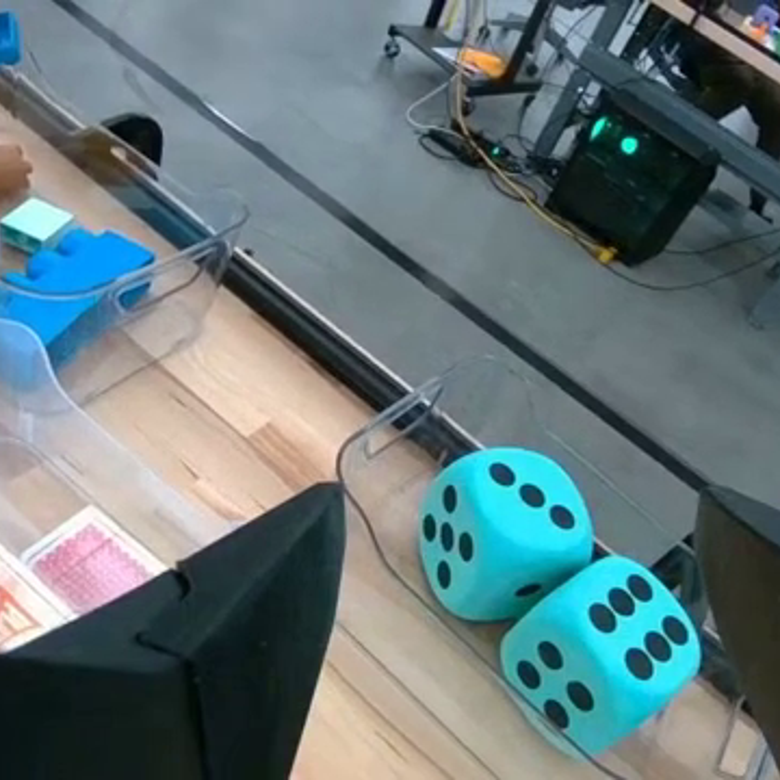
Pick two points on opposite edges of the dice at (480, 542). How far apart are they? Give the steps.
Real span ≈ 10.6 cm
Opposite edges: (429, 581), (567, 476)
Apparent span = √((567 − 429)² + (581 − 476)²) = 173 px
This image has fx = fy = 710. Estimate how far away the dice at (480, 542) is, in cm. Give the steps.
Depth = focal length × real span ÷ apparent span = 710 × 10.6 ÷ 173 = 43.5 cm
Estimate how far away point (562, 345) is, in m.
2.313
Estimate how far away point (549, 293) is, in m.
2.507
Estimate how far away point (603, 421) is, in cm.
211.7
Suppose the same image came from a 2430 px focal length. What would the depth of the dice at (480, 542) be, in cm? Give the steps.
Depth = focal length × real span ÷ apparent span = 2430 × 10.6 ÷ 173 = 148.9 cm
